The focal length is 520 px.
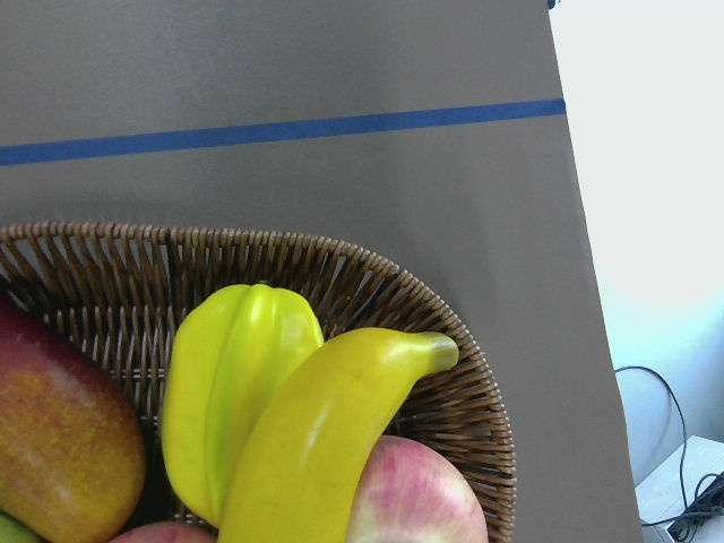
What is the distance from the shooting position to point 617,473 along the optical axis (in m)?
0.301

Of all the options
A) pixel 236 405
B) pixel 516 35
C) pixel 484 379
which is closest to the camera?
pixel 236 405

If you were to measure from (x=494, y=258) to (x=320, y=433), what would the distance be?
0.173 m

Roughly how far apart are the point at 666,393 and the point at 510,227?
1.142 meters

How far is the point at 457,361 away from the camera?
0.242m

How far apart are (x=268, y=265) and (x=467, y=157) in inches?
5.37

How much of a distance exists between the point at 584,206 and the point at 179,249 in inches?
9.16

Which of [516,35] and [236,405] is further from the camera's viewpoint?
[516,35]

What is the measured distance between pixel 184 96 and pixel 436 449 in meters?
0.223

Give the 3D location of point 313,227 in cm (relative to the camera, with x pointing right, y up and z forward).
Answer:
(-2.6, 2.3, 28.3)

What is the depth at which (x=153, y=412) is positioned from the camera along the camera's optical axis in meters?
0.245

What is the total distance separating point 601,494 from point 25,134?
36.6cm

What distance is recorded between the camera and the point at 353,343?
18.7cm

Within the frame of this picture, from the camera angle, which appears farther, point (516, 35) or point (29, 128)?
point (516, 35)

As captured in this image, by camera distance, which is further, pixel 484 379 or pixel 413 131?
pixel 413 131

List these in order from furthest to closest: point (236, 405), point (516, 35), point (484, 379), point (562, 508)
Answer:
point (516, 35) > point (562, 508) > point (484, 379) > point (236, 405)

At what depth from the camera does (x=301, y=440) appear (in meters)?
0.163

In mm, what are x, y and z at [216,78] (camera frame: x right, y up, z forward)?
(-79, 103, 281)

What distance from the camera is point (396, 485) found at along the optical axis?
0.181m

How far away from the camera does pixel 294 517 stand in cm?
15.7

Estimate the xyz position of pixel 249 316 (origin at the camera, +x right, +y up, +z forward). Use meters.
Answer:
(-0.045, -0.019, 0.210)

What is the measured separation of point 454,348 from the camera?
0.226m

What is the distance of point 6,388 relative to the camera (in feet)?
0.635
